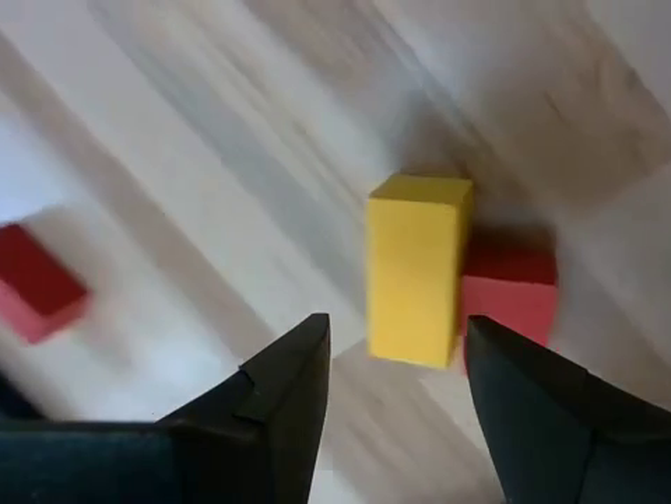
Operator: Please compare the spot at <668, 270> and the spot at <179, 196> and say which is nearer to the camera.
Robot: The spot at <668, 270>.
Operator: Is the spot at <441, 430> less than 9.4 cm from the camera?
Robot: No.
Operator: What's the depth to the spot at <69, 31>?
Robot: 19.3 cm.
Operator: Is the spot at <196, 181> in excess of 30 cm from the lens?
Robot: No.
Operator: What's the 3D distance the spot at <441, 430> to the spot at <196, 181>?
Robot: 15.9 cm.
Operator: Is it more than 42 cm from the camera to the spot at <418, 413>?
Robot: No.
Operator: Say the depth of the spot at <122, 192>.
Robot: 22.0 cm.
